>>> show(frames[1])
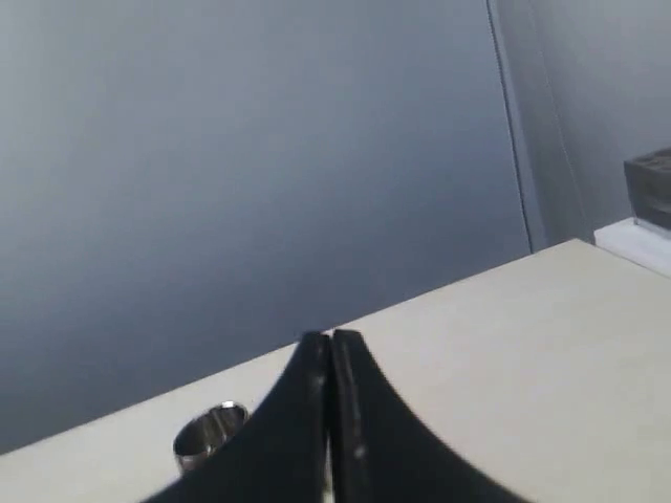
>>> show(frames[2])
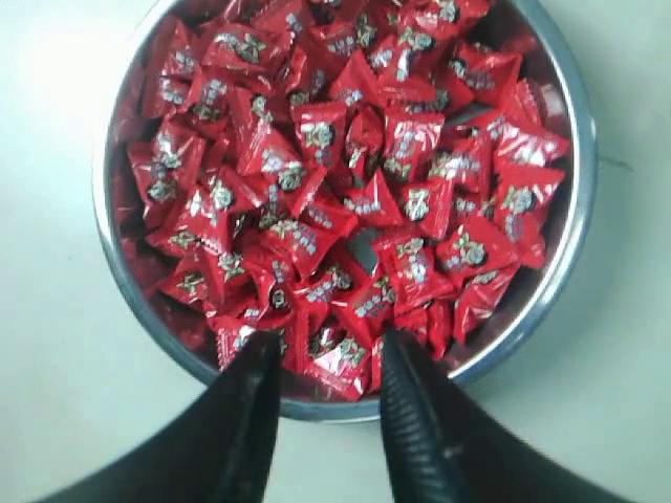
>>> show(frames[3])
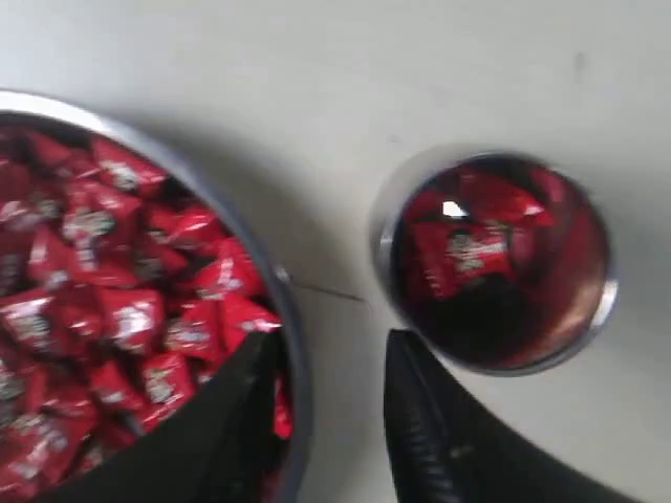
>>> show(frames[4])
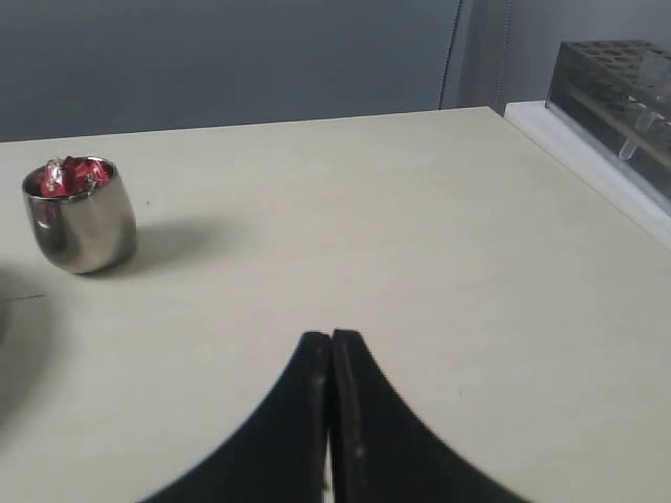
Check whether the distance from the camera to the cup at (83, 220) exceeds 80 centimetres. No
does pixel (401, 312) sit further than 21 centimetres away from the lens Yes
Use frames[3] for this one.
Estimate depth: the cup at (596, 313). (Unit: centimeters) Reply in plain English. The depth of the cup at (596, 313) is 15.0 centimetres.
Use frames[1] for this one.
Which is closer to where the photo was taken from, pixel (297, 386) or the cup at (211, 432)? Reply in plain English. Of the cup at (211, 432) and pixel (297, 386), the one nearer the lens is pixel (297, 386).
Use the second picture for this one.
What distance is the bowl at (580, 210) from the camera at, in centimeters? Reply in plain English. Along the camera's viewing axis, the bowl at (580, 210) is 20.7 centimetres out.
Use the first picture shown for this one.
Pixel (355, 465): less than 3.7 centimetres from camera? No
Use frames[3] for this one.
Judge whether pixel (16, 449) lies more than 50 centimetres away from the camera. No
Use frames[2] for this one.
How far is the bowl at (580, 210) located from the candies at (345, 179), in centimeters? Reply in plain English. The segment joining the bowl at (580, 210) and the candies at (345, 179) has a length of 11.0 centimetres.
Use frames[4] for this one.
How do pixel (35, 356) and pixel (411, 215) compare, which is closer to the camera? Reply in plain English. From the camera's viewpoint, the closer of pixel (35, 356) and pixel (411, 215) is pixel (35, 356).
